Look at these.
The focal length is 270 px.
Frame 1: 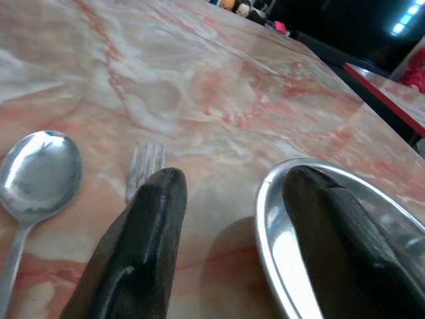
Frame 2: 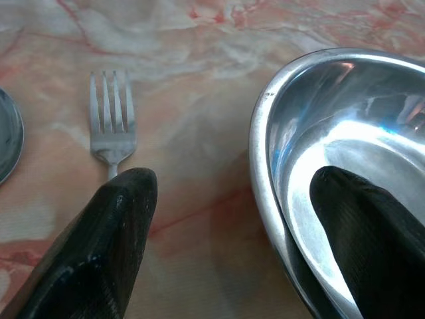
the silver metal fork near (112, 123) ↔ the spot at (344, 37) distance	0.23 m
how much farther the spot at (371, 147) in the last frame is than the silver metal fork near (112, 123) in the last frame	0.02 m
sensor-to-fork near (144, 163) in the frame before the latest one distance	0.20 m
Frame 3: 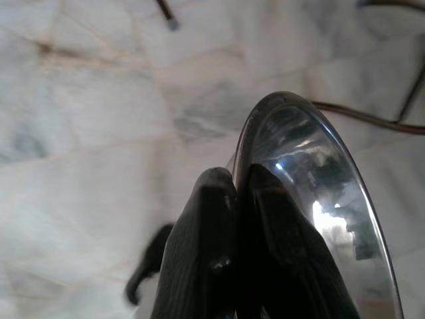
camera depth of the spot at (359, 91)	0.86 m
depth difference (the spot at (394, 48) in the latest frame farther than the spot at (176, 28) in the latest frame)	0.15 m
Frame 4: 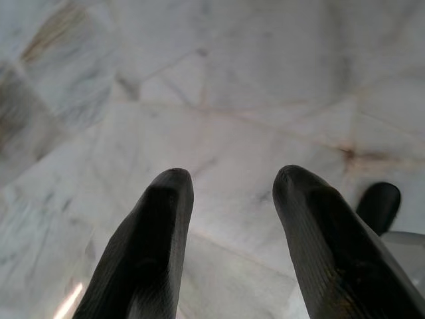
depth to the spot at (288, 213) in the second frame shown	0.14 m
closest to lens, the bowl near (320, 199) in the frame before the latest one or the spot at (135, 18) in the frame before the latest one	the bowl near (320, 199) in the frame before the latest one
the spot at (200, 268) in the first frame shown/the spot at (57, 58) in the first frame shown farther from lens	the spot at (57, 58) in the first frame shown
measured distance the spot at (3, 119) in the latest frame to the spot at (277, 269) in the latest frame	1.08 m
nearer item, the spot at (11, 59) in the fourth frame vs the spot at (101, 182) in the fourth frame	the spot at (101, 182) in the fourth frame
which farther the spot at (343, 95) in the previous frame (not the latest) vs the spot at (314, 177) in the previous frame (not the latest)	the spot at (343, 95) in the previous frame (not the latest)
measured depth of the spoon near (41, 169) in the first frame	0.14 m
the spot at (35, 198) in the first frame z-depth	0.13 m
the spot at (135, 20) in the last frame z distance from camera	0.88 m
